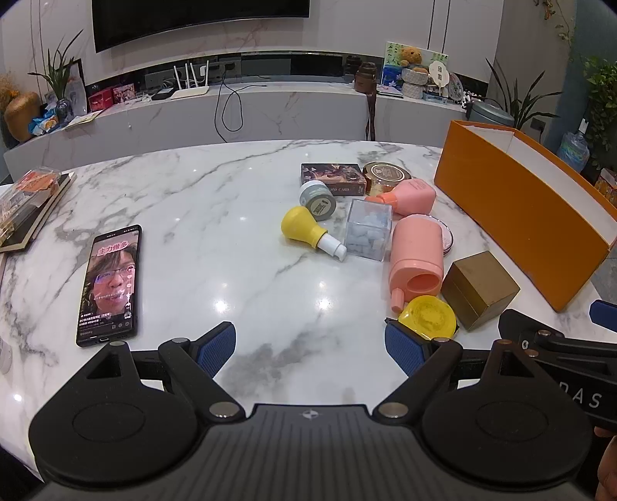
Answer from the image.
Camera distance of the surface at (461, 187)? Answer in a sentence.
Looking through the camera, the surface at (461, 187) is about 38.6 centimeters away.
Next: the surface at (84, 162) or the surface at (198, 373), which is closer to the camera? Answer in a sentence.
Comparing the surface at (84, 162) and the surface at (198, 373), the smaller distance from the camera belongs to the surface at (198, 373).
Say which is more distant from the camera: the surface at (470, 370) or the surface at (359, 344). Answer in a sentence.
In terms of distance to the camera, between the surface at (470, 370) and the surface at (359, 344) the larger belongs to the surface at (359, 344).
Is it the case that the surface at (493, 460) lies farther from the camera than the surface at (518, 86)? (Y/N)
N.
